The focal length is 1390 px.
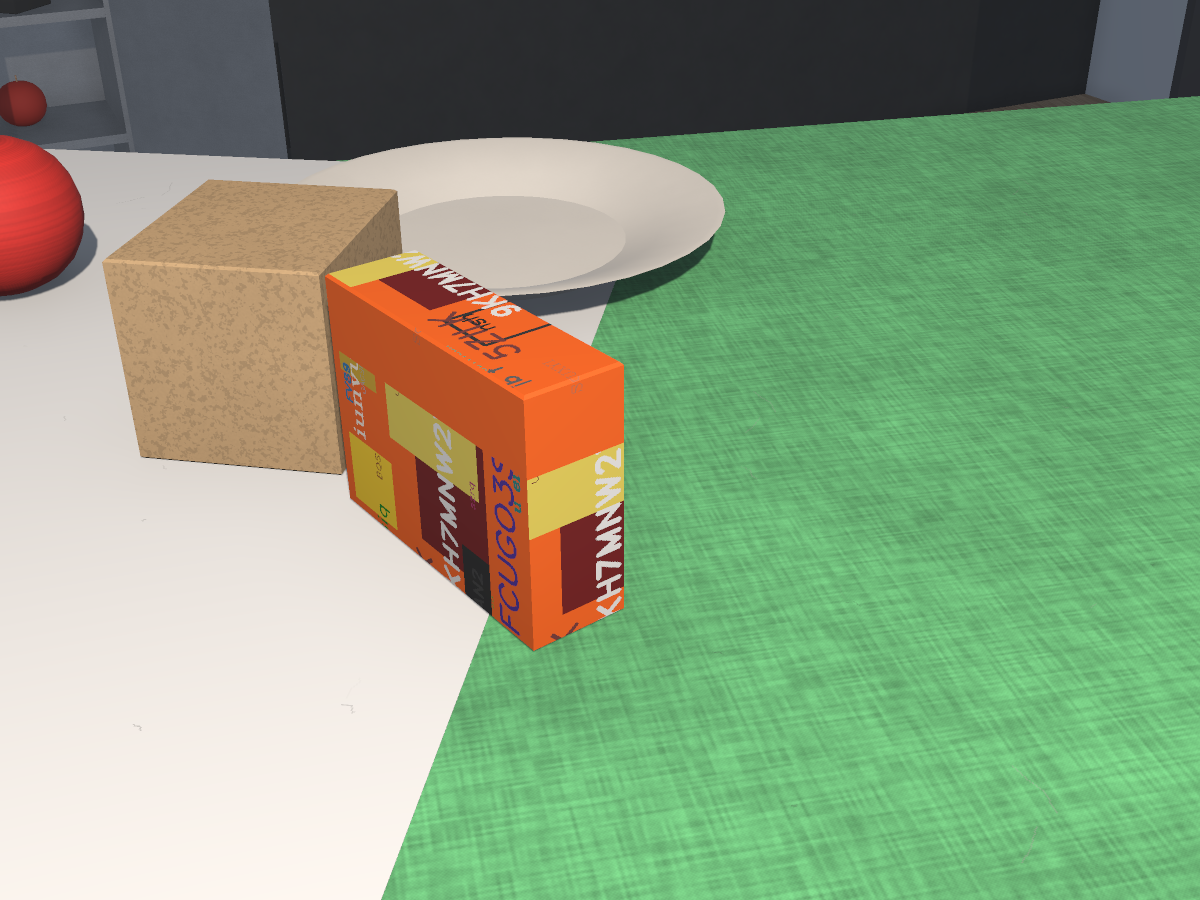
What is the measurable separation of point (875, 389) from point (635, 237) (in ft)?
0.487

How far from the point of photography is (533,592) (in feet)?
1.099

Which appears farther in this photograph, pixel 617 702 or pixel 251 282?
pixel 251 282

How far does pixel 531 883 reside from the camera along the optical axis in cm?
27.9

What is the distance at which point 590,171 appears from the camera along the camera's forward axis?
2.059 ft

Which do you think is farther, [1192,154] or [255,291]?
[1192,154]

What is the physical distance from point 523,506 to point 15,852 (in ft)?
0.425

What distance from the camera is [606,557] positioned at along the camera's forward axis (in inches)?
13.64

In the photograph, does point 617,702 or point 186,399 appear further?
point 186,399

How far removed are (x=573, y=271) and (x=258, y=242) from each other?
6.52 inches

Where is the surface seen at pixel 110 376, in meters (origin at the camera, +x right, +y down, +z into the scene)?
(-0.168, -0.025, 0.479)

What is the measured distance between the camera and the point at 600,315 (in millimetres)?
520

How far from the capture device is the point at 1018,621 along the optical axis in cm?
35.4

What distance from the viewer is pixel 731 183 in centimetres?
64.9

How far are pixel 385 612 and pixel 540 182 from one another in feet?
1.036

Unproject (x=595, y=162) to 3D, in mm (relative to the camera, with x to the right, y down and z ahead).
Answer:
(-2, -130, 632)

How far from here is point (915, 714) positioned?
0.323 metres
